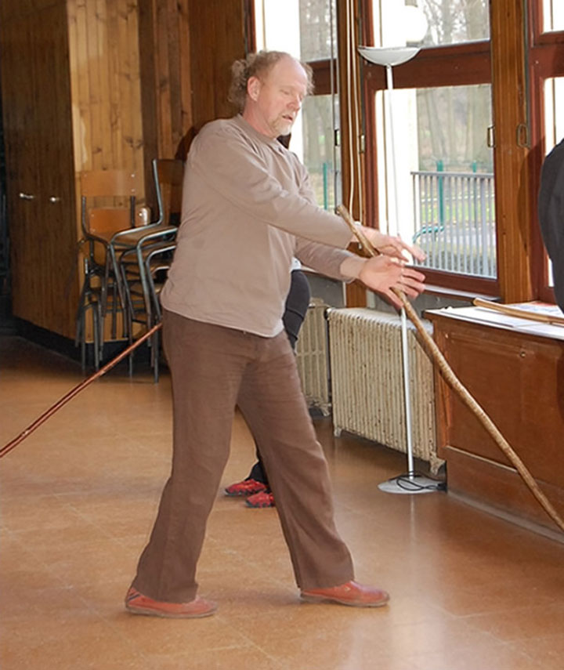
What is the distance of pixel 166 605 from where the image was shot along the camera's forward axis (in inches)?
146

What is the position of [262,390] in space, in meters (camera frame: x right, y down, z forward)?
(-0.06, 0.16, 3.70)

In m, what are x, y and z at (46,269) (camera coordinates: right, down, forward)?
(-1.71, -0.47, 9.38)

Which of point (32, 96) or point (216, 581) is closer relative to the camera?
point (216, 581)

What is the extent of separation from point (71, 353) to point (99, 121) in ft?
5.36

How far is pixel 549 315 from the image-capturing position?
4668mm

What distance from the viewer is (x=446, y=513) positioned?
15.7 feet

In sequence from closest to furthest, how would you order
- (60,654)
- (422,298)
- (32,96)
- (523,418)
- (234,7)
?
(60,654) < (523,418) < (422,298) < (234,7) < (32,96)

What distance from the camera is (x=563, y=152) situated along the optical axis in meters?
2.72

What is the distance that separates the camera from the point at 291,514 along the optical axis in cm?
375

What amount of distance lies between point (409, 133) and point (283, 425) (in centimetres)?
267

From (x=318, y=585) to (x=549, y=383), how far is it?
119 cm

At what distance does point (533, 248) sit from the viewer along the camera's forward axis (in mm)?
5031

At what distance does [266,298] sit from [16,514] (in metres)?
1.84

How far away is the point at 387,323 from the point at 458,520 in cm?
123

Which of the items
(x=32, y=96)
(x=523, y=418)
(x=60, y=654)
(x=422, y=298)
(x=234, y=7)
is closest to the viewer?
(x=60, y=654)

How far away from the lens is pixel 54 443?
6234mm

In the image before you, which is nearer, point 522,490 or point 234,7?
point 522,490

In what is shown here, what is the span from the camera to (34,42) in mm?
9117

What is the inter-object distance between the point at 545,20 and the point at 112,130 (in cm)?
438

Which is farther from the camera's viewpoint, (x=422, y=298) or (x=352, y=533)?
(x=422, y=298)

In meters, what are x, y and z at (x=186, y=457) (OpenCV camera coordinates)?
(-0.27, 0.34, 3.62)

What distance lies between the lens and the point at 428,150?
5.88 metres
